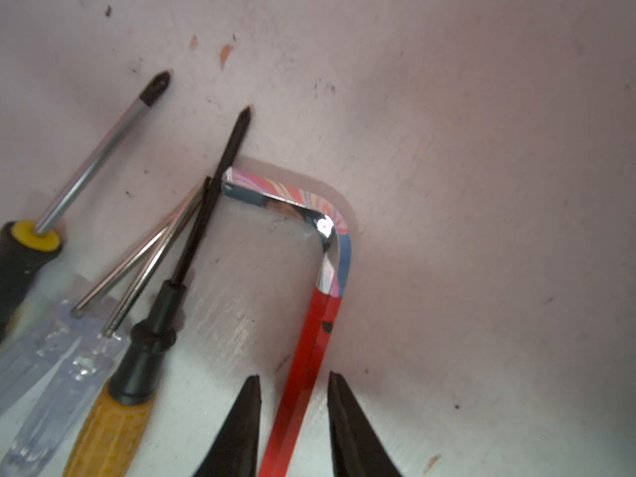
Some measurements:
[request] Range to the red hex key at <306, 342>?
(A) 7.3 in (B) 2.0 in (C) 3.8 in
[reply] (C) 3.8 in
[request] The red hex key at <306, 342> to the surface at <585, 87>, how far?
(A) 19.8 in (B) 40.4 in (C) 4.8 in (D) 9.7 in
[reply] (C) 4.8 in
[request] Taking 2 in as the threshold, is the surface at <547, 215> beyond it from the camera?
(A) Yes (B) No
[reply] (A) Yes
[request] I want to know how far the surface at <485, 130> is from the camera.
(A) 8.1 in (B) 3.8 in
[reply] (B) 3.8 in
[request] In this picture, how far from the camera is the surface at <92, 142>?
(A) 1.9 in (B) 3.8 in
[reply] (B) 3.8 in
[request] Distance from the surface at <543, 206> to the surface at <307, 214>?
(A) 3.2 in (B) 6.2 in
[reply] (A) 3.2 in
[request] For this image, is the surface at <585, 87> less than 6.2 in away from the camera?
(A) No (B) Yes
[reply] (B) Yes
